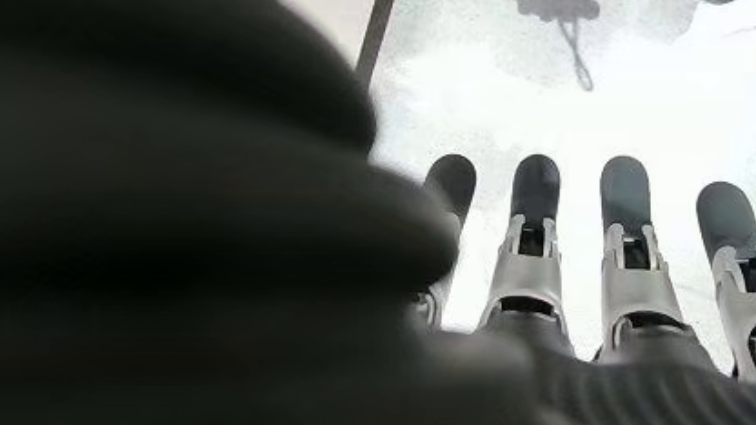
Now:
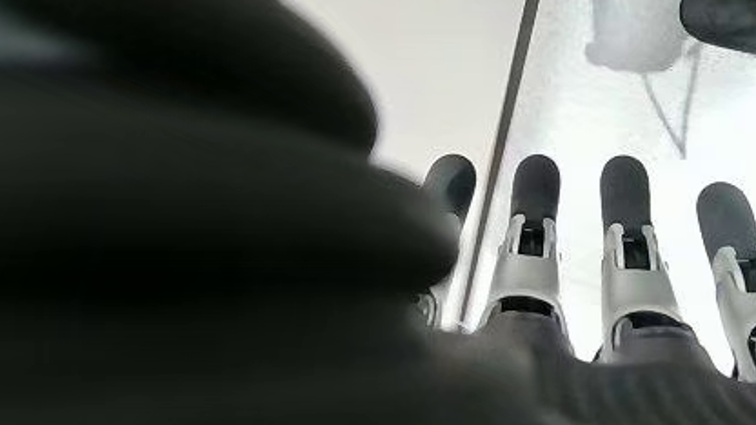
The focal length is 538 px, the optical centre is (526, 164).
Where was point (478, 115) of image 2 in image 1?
[346, 14]
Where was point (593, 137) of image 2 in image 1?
[471, 52]
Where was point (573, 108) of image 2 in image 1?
[452, 20]
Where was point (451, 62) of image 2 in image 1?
out of view
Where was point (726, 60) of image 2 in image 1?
out of view
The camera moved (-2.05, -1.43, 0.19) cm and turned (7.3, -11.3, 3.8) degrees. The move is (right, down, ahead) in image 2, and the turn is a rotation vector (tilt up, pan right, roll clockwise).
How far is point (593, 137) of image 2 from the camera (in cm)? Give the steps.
In image 1: (471, 52)
Lens distortion: small
Corrected for the turn = (471, 52) rotated by (-7.3, 11.3, -3.8) degrees = (573, 123)
Disparity in x = 573 − 593 = -20 px
Pixels from centre = 573 − 526 = 47 px
Depth = (focal length × move right − pixels from centre × move ahead) / disparity = (538 × (-2.05) − 47 × 0.19) / (-20) = (-1102.9 − 8.93) / (-20) = -1111.83 / (-20) = 55.6 cm
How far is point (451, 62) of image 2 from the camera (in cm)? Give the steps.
In image 1: out of view, so can't triangulate
Estimated depth ≈ 40.1 cm
